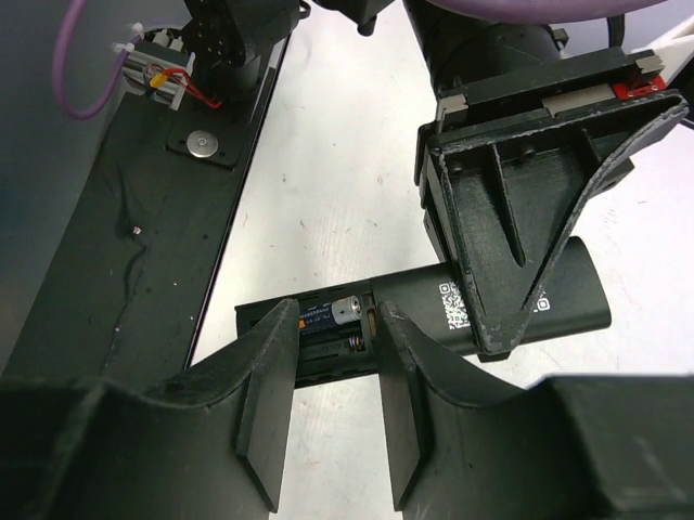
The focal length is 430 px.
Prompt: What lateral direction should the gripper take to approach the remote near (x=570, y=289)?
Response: Right.

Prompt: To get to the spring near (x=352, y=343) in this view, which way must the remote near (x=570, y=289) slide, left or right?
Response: Left.

